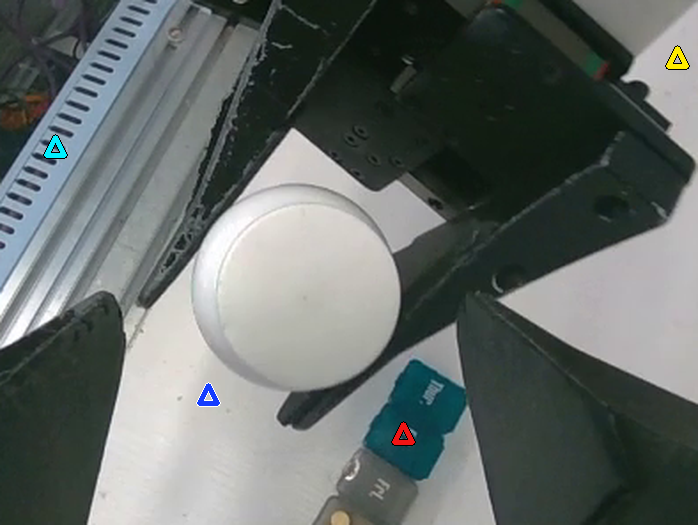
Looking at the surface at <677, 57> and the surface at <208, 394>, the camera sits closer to the surface at <208, 394>.
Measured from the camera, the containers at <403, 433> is 38.6 centimeters away.
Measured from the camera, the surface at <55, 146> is 44.5 centimeters away.
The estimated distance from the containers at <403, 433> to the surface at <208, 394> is 11.4 centimeters.
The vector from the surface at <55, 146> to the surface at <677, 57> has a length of 44.9 centimeters.
